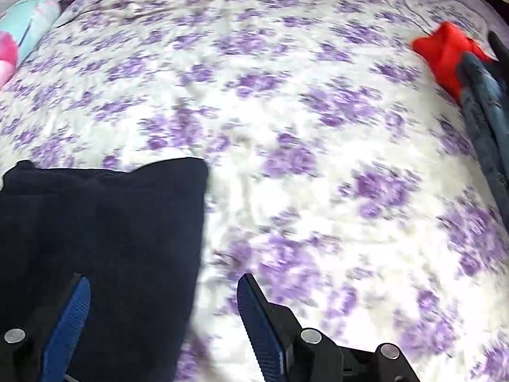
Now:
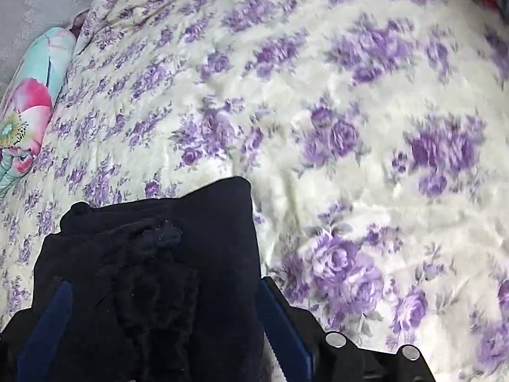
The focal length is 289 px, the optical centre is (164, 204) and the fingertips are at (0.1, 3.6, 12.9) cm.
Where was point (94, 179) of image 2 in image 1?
[46, 142]
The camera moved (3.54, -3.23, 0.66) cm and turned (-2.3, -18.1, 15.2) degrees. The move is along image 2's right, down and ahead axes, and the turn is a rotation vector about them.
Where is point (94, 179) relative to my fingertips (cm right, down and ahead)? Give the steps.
Same point in image 1: (46, 142)
Lens distortion: too large to triangulate
Estimated depth ~ 37.1 cm
Right of the camera ~ -9.2 cm
Down from the camera ~ -3.3 cm
From the fingertips = (right, down, depth) - fingertips = (-9.2, -3.3, 37.1) - (0.1, 3.6, 12.9) = (-9.3, -6.9, 24.2) cm
If I closed now, would that point be between the fingertips? no
